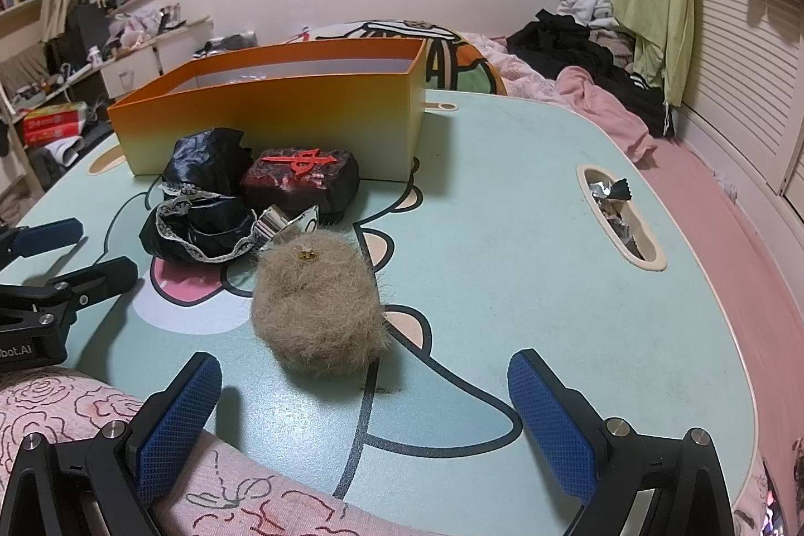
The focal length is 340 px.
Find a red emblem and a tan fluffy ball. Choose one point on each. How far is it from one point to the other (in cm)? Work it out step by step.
Red emblem: at (299, 161), depth: about 17.3 cm
Tan fluffy ball: at (317, 307), depth: about 10.6 cm
Gap in the image plane: about 6.8 cm
Depth gap = 17.3 - 10.6 = 6.7 cm
Distance = sqrt(gap in the image plane^2 + depth gap^2) = sqrt(6.8^2 + 6.7^2) = 9.5 cm
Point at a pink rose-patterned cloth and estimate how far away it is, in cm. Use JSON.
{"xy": [253, 519], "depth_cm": 6.4}
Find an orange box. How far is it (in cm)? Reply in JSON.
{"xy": [275, 111], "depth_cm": 17.7}
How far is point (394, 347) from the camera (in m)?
0.12
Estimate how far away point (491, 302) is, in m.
0.14
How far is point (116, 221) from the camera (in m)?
0.20
